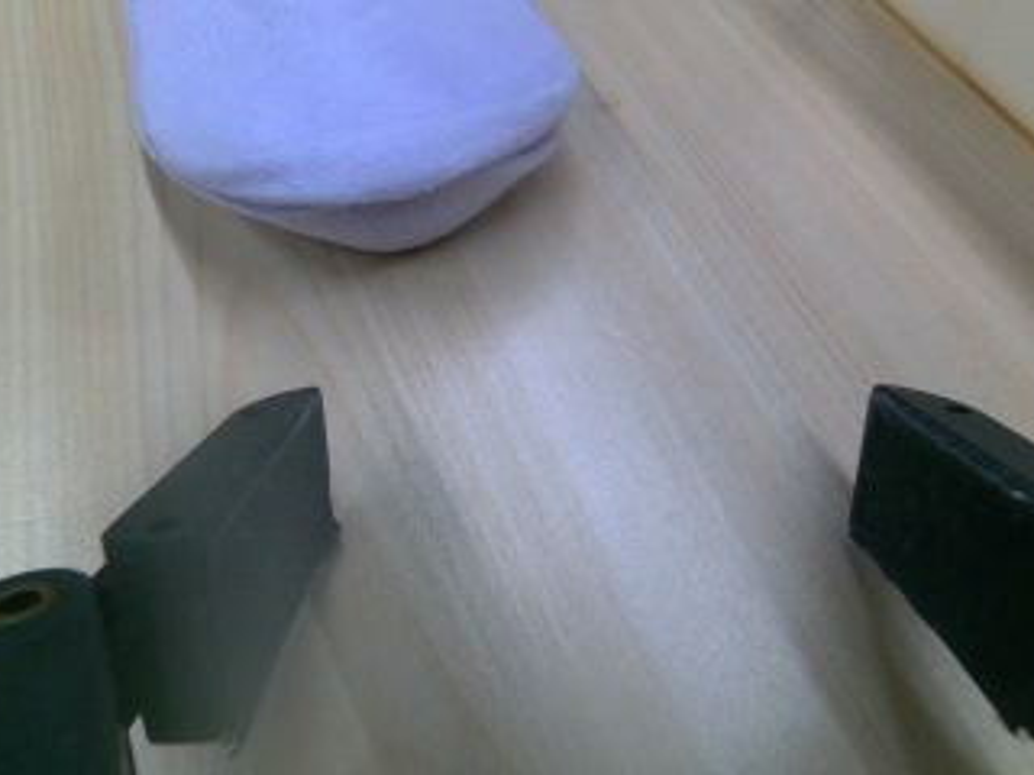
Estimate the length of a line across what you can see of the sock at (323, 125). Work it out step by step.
True size ≈ 7.5 cm
Edges: (140, 125), (560, 125)
Size in pixels = 560 − 140 = 420 px
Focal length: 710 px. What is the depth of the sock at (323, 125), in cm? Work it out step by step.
Depth = focal length × true size ÷ size in pixels = 710 × 7.5 ÷ 420 = 12.7 cm
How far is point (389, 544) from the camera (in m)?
0.103
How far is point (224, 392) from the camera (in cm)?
11.7
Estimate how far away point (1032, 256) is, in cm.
12.6
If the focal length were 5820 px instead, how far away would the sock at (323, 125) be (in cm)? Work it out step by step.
Depth = focal length × true size ÷ size in pixels = 5820 × 7.5 ÷ 420 = 103.9 cm
